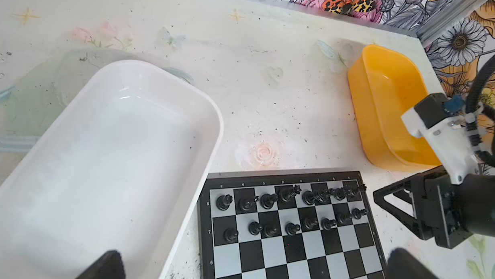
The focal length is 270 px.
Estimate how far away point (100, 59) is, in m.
0.396
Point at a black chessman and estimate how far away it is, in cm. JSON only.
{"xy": [225, 199], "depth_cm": 34.0}
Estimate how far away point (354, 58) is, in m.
0.638
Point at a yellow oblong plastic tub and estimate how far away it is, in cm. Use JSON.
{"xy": [388, 88], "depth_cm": 63.1}
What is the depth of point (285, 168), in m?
0.438
